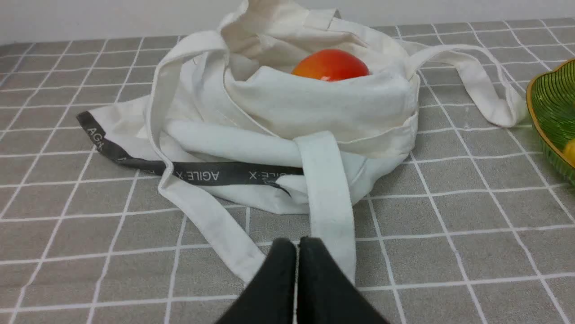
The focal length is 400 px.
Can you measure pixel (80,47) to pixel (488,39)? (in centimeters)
The distance is about 50.5 centimeters.
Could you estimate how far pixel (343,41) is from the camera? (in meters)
Maybe 0.407 meters.
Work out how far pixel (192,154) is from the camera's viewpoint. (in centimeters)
The depth is 30.9 centimeters.
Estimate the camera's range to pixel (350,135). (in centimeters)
Estimated at 31.2 centimeters.
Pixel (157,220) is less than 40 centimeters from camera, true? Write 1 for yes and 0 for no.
1
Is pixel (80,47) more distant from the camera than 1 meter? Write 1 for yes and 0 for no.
0
